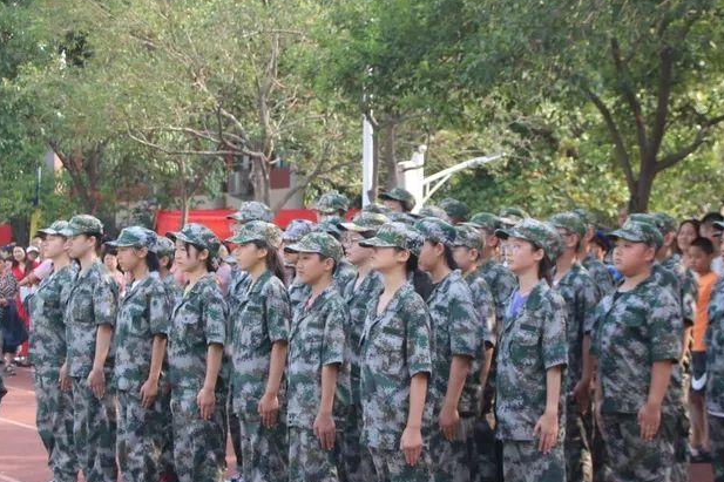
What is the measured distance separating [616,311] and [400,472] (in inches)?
62.7

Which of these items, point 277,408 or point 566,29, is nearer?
point 277,408

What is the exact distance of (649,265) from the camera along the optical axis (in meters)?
7.75

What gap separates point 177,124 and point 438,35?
8.90m

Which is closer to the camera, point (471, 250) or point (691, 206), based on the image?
point (471, 250)

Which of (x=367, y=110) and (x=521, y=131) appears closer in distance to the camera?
(x=367, y=110)

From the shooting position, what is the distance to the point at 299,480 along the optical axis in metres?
7.72

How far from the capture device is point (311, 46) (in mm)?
20911

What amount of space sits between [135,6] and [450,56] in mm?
8390

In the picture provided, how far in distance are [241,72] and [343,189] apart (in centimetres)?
670

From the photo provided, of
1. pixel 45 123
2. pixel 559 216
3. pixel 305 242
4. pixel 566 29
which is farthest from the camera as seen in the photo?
pixel 45 123

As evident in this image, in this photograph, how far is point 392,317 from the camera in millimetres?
7191

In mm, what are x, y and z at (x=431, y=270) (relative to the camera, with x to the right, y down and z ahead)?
(409, 173, 8071)

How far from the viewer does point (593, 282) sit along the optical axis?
924cm

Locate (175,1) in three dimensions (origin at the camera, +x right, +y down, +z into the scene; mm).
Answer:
(-2980, -3821, 22111)

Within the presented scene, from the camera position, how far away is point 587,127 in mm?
20036

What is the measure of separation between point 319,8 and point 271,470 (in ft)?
46.9

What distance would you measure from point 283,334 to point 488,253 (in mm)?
1875

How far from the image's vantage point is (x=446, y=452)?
311 inches

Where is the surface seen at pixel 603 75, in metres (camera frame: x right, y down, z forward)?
(2.67, -1.82, 15.15)

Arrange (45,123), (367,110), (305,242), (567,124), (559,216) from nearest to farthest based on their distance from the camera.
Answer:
(305,242)
(559,216)
(367,110)
(567,124)
(45,123)

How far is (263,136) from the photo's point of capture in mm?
23040

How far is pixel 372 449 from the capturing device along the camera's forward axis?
7.24 meters
